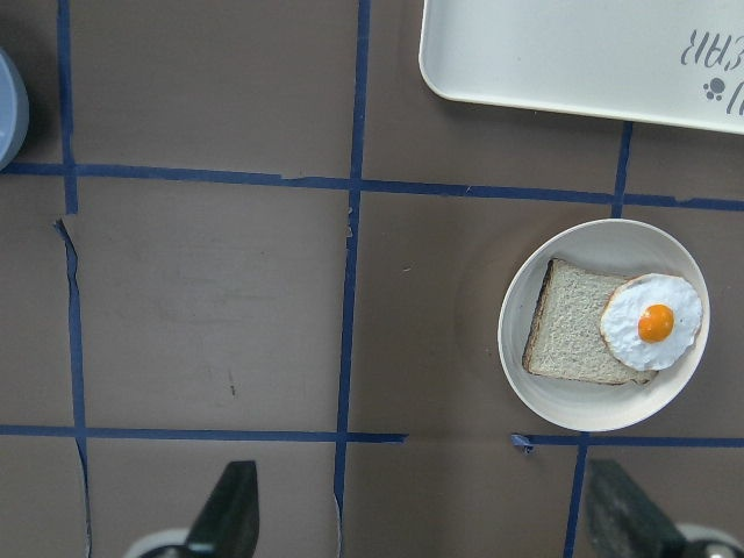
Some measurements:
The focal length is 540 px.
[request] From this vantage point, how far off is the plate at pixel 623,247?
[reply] 49.1 cm.
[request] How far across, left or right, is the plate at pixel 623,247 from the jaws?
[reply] Right by 21.1 cm.
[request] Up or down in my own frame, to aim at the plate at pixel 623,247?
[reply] Up.
